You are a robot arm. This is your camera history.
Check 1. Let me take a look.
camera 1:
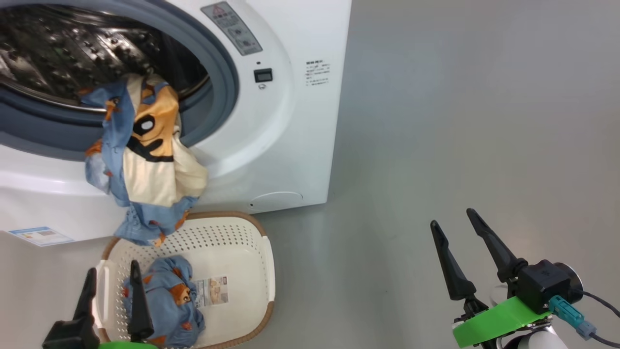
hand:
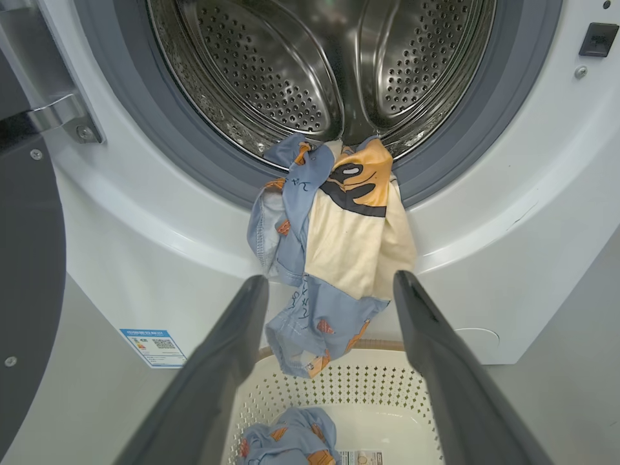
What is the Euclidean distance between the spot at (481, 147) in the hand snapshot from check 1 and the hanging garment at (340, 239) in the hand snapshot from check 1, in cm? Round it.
14 cm
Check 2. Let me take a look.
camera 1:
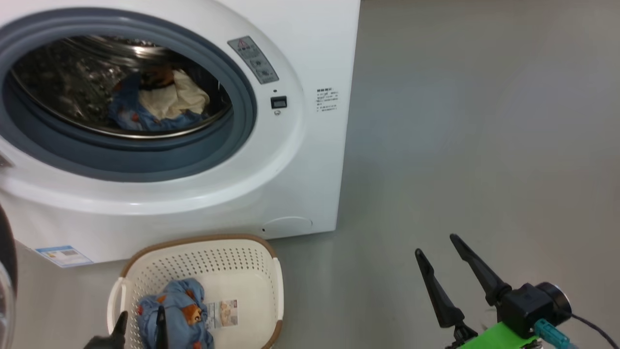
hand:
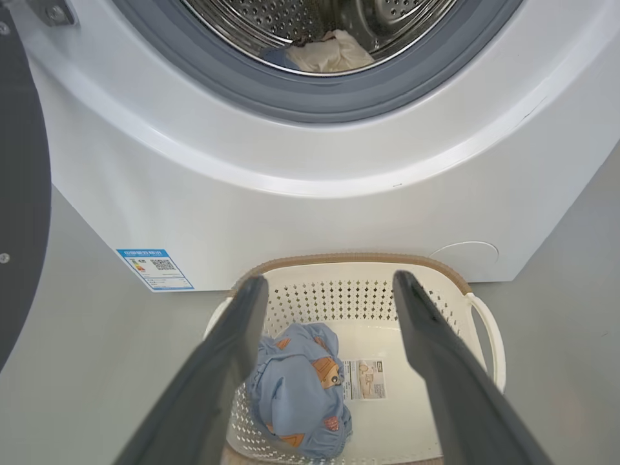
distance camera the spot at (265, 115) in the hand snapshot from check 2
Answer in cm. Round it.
28 cm
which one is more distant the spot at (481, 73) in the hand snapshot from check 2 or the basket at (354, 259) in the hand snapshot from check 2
the basket at (354, 259) in the hand snapshot from check 2
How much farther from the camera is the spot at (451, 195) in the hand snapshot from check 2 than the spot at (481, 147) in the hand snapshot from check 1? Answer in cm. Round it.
8 cm
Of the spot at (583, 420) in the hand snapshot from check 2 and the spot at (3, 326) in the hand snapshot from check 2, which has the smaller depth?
the spot at (3, 326) in the hand snapshot from check 2
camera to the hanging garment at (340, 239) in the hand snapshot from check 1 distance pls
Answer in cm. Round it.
27 cm
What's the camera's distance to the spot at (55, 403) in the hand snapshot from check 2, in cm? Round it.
43 cm
